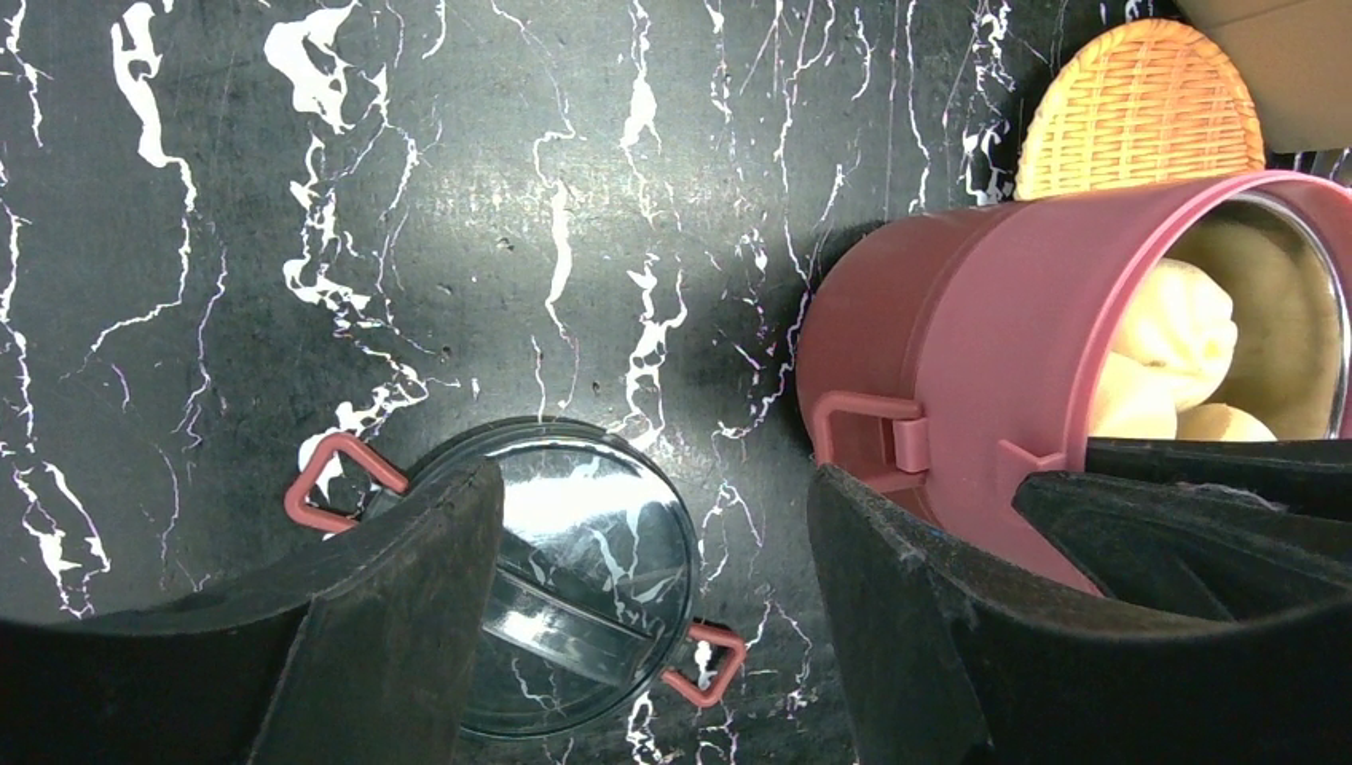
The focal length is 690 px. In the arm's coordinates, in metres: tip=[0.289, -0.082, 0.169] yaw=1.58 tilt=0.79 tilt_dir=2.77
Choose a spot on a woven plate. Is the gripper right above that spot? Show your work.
Woven plate: at (1147, 120)
Where the gripper would land: (531, 378)
Error right in the picture ≈ 0.329 m
Error up in the picture ≈ 0.126 m
Picture right, in the arm's axes = (cos(yaw), sin(yaw)) = (cos(1.58), sin(1.58)) = (-0.009, 1.000)
Picture up, in the arm's axes = (-sin(yaw), cos(yaw)) = (-1.000, -0.009)
Move = error right × picture right + error up × picture up = 0.329 × (-0.009, 1.000) + 0.126 × (-1.000, -0.009) = (-0.129, 0.328) m
Goal = tip + move = (0.289, -0.082) + (-0.129, 0.328) = (0.160, 0.246) m
Distance to move = √((-0.129)² + 0.328²) = 0.352 m
Lined up (within 0.02 m)? 0.352 ≥ 0.02, so no
